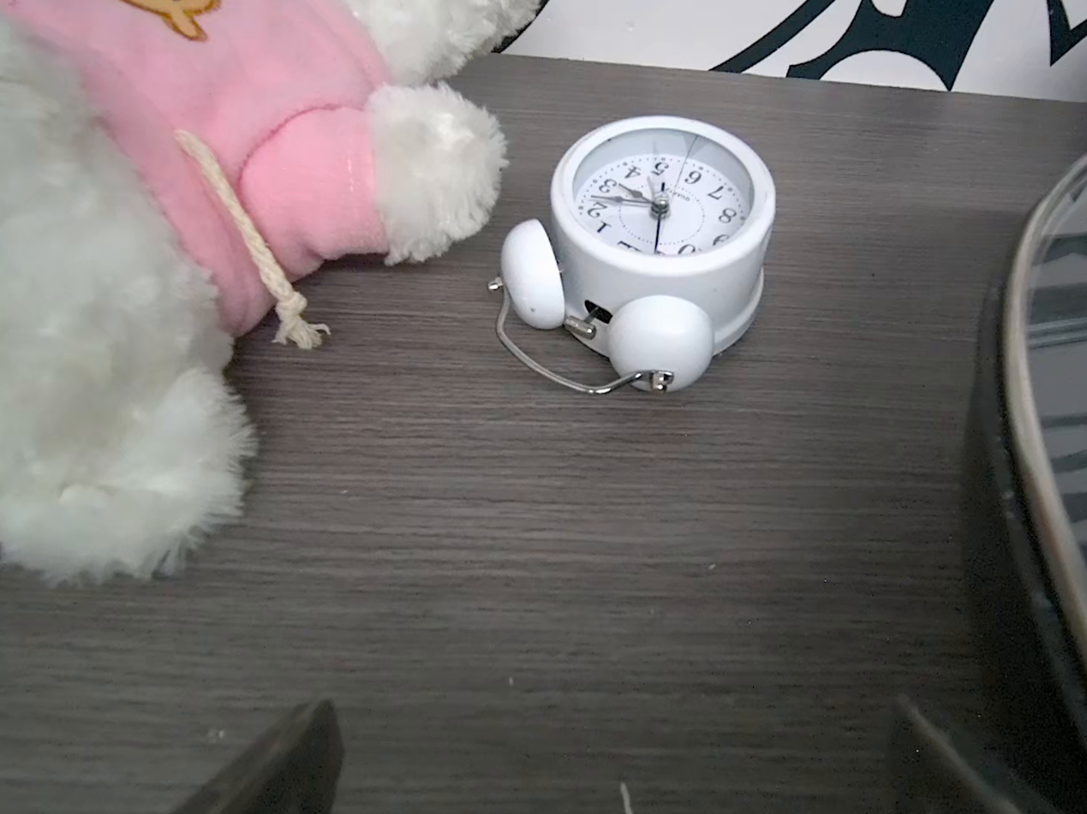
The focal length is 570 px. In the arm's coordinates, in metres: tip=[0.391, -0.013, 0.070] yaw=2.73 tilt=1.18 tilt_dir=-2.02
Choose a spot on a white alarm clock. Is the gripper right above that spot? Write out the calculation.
White alarm clock: pixel (649, 275)
Where the gripper would land: (583, 799)
Offset right in the image ≈ 0.017 m
Offset up in the image ≈ 0.125 m
Image right, in the arm's axes = (cos(yaw), sin(yaw)) = (cos(2.73), sin(2.73)) = (-0.916, 0.400)
Image up, in the arm's axes = (-sin(yaw), cos(yaw)) = (-0.400, -0.916)
Move = offset right × image right + offset up × image up = 0.017 × (-0.916, 0.400) + 0.125 × (-0.400, -0.916) = (-0.066, -0.108) m
Goal = tip + move = (0.391, -0.013) + (-0.066, -0.108) = (0.325, -0.121) m
Length of the move = √((-0.066)² + (-0.108)²) = 0.127 m
Lined up (within 0.02 m)? 0.127 ≥ 0.02, so no
